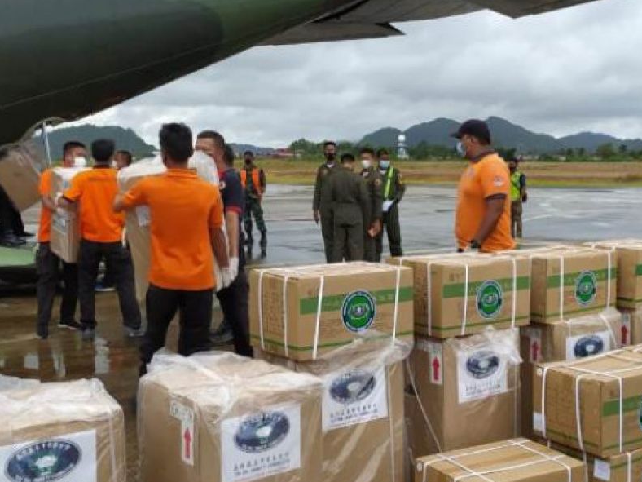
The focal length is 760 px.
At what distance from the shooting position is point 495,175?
4780mm

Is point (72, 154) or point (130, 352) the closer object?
point (130, 352)

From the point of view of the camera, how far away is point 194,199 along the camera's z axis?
13.3ft

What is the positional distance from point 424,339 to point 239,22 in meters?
3.79

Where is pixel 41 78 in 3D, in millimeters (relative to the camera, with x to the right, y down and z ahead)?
(-1890, -1103, 5371)

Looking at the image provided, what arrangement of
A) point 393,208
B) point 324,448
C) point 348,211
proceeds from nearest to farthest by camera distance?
point 324,448 → point 348,211 → point 393,208

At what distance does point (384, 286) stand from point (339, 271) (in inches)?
8.8

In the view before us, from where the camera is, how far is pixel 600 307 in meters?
4.07

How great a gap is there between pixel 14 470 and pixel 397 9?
26.6 feet

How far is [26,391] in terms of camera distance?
108 inches

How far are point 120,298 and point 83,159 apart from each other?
156 centimetres

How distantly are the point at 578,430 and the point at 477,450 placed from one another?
0.46 meters

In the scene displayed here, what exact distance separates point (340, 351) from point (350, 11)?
632 centimetres

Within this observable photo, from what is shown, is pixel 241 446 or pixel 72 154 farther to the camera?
pixel 72 154

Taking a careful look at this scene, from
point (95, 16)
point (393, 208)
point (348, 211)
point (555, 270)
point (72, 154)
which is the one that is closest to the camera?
point (555, 270)

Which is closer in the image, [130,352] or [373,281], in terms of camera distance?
[373,281]

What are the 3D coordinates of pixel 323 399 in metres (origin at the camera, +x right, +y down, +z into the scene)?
(0.01, 0.65, 3.14)

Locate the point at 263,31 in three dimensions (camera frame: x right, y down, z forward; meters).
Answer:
(-0.50, -1.83, 6.74)

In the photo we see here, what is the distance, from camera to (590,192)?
3492 centimetres

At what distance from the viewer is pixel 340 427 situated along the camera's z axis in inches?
128

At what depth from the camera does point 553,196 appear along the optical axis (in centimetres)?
3295

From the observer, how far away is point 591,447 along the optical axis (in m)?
3.28

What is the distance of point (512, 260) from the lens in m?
3.72
